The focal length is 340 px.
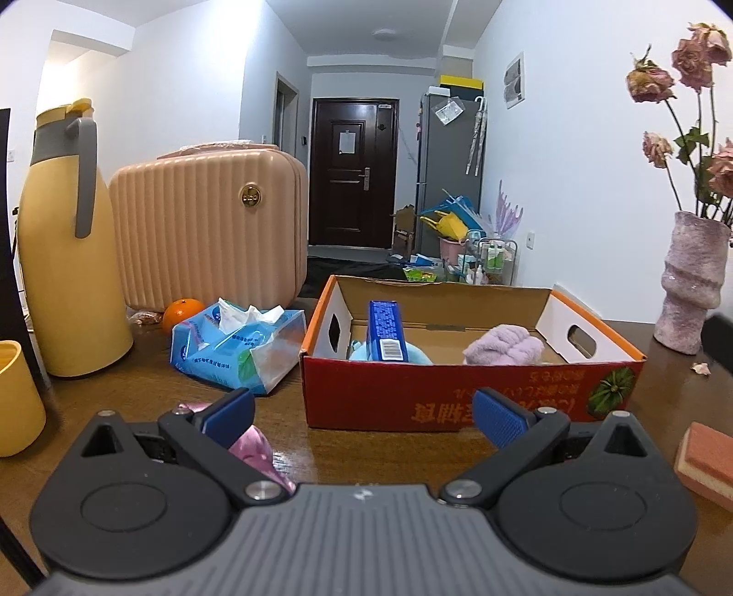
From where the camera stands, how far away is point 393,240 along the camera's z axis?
4.58m

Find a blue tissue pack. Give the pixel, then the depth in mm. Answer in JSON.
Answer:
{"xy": [233, 344], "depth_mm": 317}

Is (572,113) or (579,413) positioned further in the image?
(572,113)

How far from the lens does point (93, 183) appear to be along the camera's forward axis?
240 millimetres

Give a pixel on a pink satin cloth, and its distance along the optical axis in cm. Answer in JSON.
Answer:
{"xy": [256, 452], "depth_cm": 18.7}

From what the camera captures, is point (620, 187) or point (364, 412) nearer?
point (364, 412)

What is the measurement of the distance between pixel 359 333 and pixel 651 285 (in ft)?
2.96

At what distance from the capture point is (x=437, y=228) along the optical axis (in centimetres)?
264.8

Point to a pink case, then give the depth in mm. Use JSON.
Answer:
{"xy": [206, 229], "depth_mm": 408}

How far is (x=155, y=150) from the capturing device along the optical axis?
234.4 cm

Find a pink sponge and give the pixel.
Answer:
[705, 463]

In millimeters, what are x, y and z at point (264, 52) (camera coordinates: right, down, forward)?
(-917, -2305, 2388)

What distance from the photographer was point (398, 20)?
2575 mm

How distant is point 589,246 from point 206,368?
1342 mm

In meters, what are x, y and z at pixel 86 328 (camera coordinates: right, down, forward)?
(-0.311, 0.025, 0.290)

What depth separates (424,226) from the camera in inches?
114.76

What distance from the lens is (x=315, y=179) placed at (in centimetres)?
454.3

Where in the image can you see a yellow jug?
(69, 246)

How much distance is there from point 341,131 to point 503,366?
4.73 m

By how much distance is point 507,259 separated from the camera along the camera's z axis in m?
1.88

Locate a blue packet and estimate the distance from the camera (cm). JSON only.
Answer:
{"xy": [388, 331], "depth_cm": 27.6}

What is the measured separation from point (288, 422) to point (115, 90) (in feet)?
12.10

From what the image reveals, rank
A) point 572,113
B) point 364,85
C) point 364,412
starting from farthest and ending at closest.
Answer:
point 364,85 → point 572,113 → point 364,412
